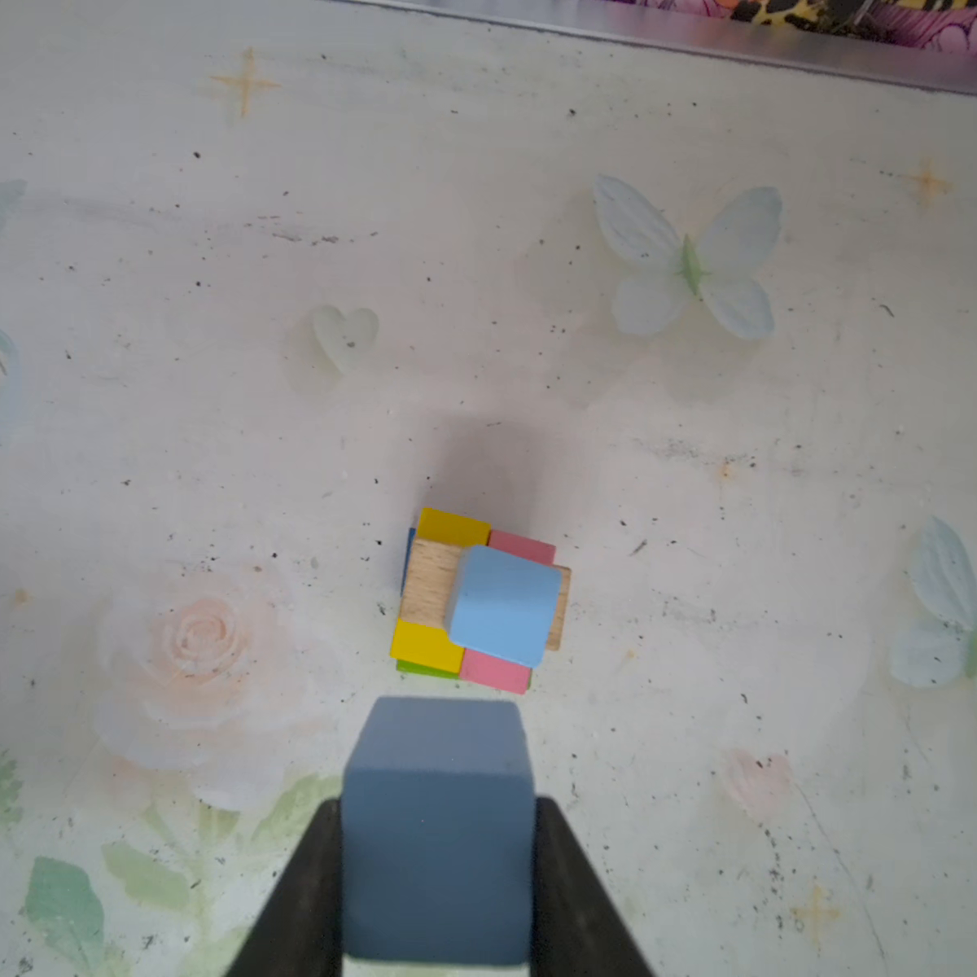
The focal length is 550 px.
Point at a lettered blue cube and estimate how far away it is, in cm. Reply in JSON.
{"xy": [438, 775], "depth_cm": 8.5}
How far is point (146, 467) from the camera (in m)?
0.270
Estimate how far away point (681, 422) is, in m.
0.287
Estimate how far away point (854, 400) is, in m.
0.293
